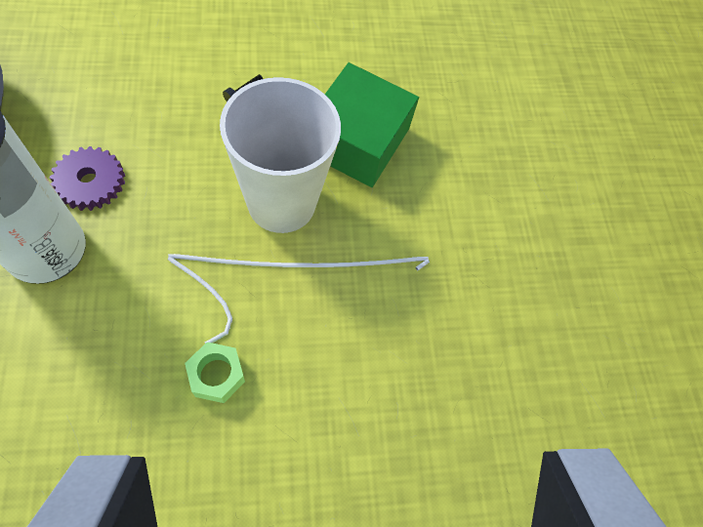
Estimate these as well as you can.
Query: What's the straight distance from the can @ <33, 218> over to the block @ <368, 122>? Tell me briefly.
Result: I get 22.7cm.
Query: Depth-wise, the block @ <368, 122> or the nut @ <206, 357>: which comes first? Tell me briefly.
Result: I'd say the nut.
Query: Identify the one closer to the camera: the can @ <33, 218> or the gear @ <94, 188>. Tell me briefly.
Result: The can, it seems.
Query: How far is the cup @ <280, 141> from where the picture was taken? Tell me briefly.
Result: About 40.2cm.
